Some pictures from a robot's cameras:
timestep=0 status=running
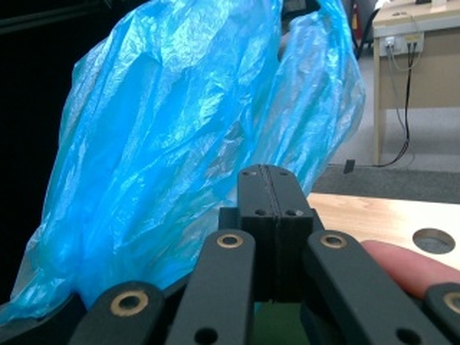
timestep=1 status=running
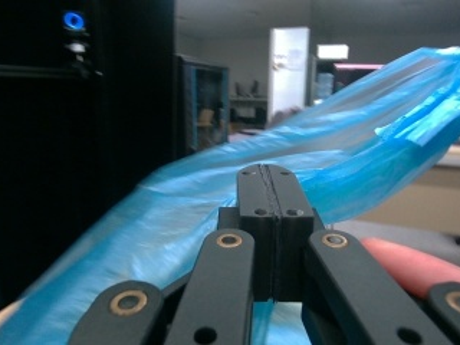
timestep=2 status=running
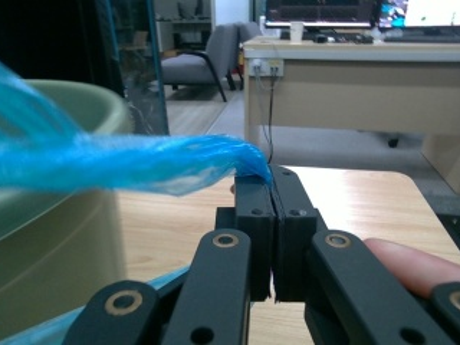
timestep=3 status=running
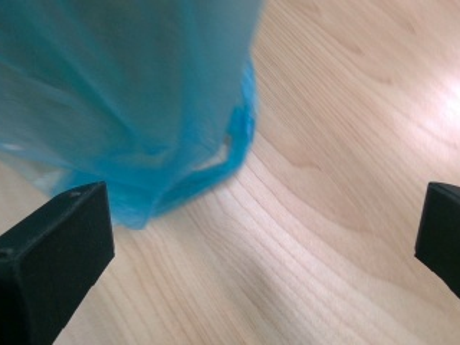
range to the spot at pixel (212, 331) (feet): 0.5
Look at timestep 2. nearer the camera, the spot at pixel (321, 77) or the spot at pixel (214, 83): spot at pixel (321, 77)
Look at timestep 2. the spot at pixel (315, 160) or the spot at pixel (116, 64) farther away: spot at pixel (315, 160)
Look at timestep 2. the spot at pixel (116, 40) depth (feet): 5.0
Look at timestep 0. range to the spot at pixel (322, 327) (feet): 0.2
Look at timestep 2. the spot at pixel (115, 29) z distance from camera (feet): 5.0
